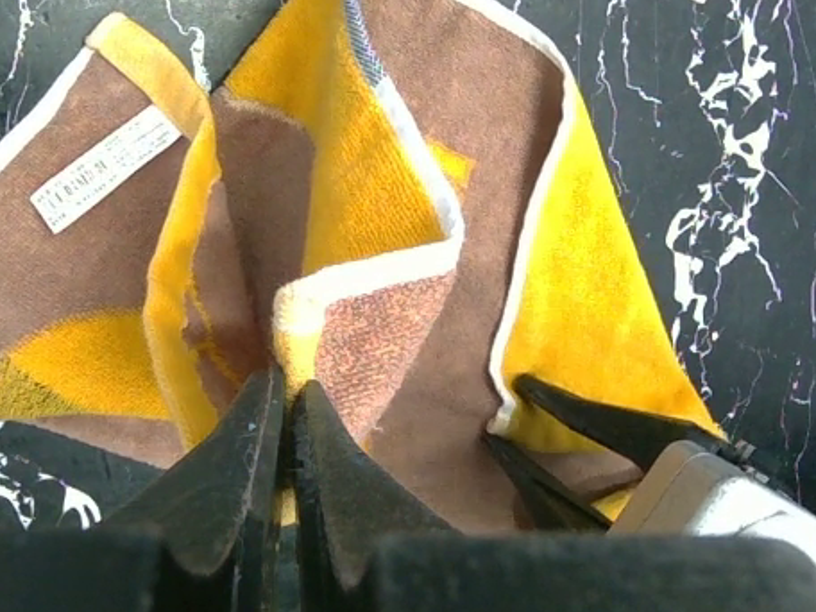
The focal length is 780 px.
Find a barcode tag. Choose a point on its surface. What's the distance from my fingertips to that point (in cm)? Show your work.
Where the fingertips would meet: at (287, 381), depth ≈ 14.9 cm
Barcode tag: at (81, 185), depth ≈ 27.0 cm
Forward = object depth − fingertip depth = 27.0 − 14.9 = 12.1 cm
Right of the fingertips ≈ -7.3 cm
Down from the fingertips ≈ -5.3 cm
Total distance = √(forward² + right² + down²) = √(12.1² + (-7.3)² + (-5.3)²) = 15.1 cm
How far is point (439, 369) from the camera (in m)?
0.341
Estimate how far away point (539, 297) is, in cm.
34.7
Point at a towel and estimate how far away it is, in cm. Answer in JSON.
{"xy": [387, 127], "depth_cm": 18.9}
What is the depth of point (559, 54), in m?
0.318
